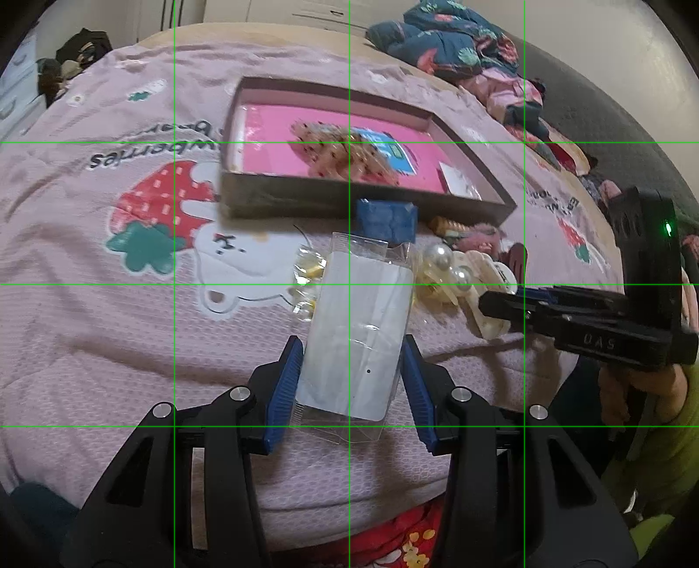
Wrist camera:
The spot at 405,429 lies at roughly 14cm from the camera.
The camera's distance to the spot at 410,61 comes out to 92cm.
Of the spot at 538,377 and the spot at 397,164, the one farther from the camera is the spot at 397,164.
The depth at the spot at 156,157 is 18cm.
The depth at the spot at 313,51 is 47cm.
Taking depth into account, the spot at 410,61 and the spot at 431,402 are 137cm apart.
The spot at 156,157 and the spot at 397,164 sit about 25cm from each other.
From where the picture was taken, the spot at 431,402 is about 7cm away.
